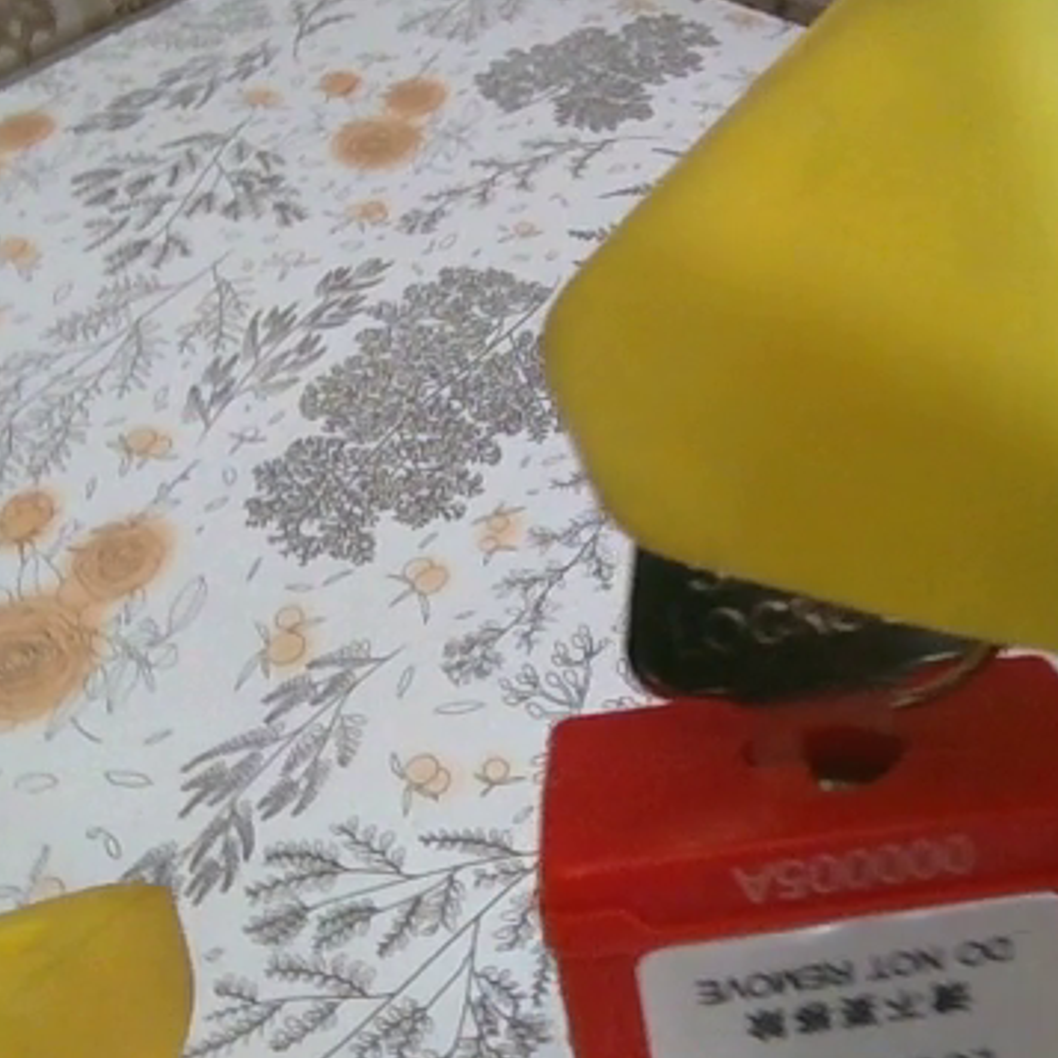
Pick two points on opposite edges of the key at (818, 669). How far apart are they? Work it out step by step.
Actual size ~ 1.9 cm
Edges: (629, 617), (926, 699)
Size in pixels = sqrt((926 - 629)**2 + (699 - 617)**2) = 308 px
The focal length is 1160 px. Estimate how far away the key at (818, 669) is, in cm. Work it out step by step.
Depth = focal length * actual size / size in pixels = 1160 * 1.9 / 308 = 7.2 cm
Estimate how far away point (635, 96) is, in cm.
55.4
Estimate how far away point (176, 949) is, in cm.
9.1
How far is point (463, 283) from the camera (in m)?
0.459
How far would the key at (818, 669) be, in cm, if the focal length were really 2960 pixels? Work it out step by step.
Depth = focal length * actual size / size in pixels = 2960 * 1.9 / 308 = 18.3 cm
